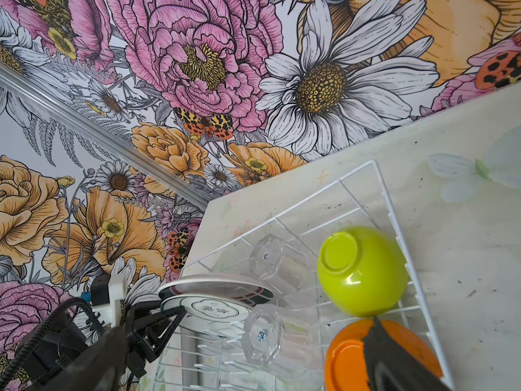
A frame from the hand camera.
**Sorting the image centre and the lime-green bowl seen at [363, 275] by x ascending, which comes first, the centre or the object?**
The centre.

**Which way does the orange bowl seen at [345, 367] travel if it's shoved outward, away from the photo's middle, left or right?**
Right.

